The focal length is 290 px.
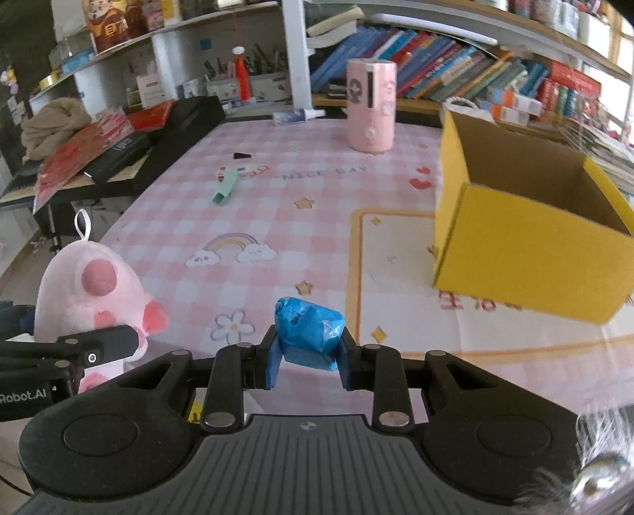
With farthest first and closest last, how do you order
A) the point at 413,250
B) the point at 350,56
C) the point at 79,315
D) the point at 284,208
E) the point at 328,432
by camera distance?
the point at 350,56, the point at 284,208, the point at 413,250, the point at 79,315, the point at 328,432

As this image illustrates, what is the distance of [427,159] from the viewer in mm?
469

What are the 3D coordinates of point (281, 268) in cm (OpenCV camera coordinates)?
(-2.5, 0.5, 30.6)

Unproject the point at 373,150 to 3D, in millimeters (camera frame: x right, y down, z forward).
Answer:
(120, -197, 484)

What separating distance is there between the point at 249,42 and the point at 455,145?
0.853 m

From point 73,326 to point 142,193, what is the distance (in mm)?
469

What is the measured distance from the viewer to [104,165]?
48.3cm

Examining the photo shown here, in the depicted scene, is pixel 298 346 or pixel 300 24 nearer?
pixel 298 346

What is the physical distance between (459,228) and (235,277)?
21.9cm

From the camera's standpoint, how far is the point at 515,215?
183 mm

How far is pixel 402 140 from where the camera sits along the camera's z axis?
1.753ft

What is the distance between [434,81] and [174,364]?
2.589 ft

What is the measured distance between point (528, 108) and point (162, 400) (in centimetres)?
85.4

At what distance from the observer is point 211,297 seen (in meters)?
0.284

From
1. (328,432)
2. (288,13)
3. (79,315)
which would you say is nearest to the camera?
(328,432)

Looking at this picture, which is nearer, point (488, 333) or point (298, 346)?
point (298, 346)

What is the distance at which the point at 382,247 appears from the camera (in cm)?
31.8

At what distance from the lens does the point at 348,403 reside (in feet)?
0.675

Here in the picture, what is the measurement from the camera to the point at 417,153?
19.18 inches

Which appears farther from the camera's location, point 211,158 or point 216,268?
point 211,158

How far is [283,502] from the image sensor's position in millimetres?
35

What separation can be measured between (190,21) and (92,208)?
35.62 inches

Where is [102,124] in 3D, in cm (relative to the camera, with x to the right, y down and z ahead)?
(-61.8, -42.2, 66.8)
